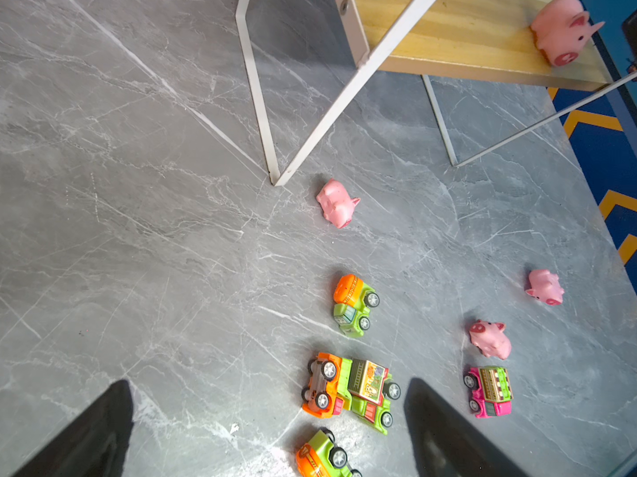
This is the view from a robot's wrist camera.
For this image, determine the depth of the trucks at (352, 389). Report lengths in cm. 27.3 cm
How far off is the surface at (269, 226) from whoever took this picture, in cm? 29.3 cm
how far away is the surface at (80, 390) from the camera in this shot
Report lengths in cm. 19.1 cm
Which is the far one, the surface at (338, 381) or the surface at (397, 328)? The surface at (397, 328)
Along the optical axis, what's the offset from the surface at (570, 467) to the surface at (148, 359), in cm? -20.2 cm
